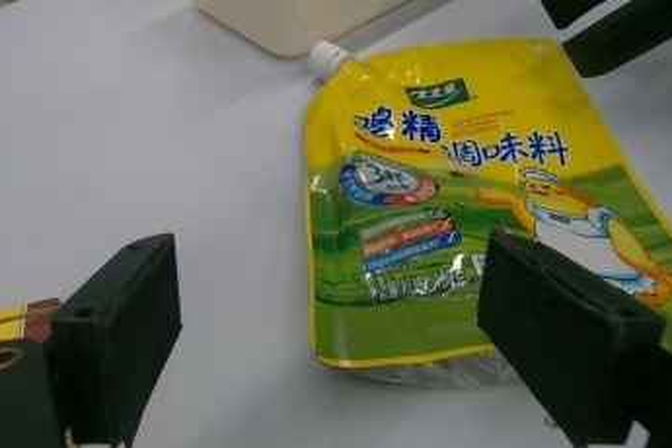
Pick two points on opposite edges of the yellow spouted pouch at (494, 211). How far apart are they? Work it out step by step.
Actual size ≈ 14.8 cm
Edges: (308, 225), (650, 200)
Size in pixels = √((650 − 308)² + (225 − 200)²) = 343 px
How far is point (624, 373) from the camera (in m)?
0.064
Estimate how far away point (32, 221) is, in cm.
20.6
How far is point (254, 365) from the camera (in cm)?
15.5
